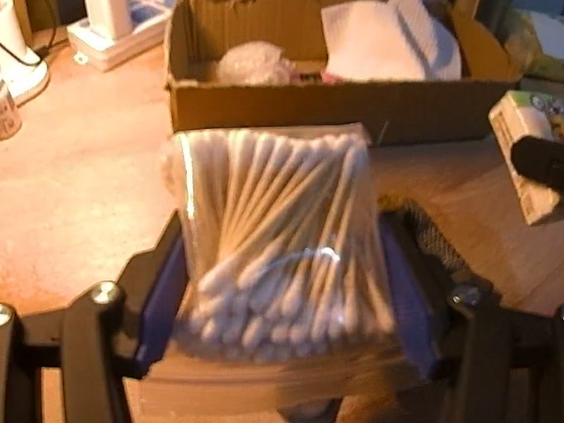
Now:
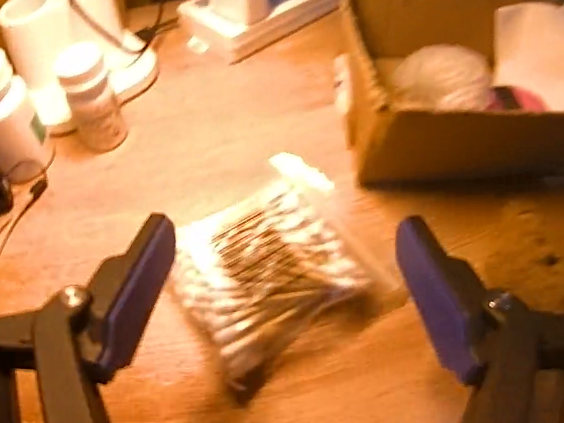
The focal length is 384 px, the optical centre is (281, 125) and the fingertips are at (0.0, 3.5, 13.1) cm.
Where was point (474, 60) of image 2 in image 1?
[272, 49]
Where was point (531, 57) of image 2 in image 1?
[357, 48]
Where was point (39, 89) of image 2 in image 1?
out of view
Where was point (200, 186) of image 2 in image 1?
[65, 160]
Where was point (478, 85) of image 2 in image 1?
[271, 68]
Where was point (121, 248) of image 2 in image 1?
[6, 204]
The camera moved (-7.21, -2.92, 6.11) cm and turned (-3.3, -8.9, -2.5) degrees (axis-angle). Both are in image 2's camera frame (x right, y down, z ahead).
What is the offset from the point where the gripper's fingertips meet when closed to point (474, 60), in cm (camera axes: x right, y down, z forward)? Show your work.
In image 1: (272, 49)
Lens distortion: too large to triangulate
Estimated depth: about 19.7 cm
Right of the camera: about 11.1 cm
Down from the camera: about -3.7 cm
From the fingertips = (right, down, depth) - fingertips = (11.1, -3.7, 19.7) - (0.0, 3.5, 13.1) = (11.1, -7.2, 6.6) cm
If I closed now, would that point be between the fingertips? no
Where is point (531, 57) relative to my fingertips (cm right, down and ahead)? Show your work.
In image 1: (357, 48)
Lens distortion: too large to triangulate
Estimated depth: about 24.0 cm
Right of the camera: about 18.7 cm
Down from the camera: about -5.1 cm
From the fingertips = (right, down, depth) - fingertips = (18.7, -5.1, 24.0) - (0.0, 3.5, 13.1) = (18.7, -8.6, 10.9) cm
If I closed now, would that point be between the fingertips? no
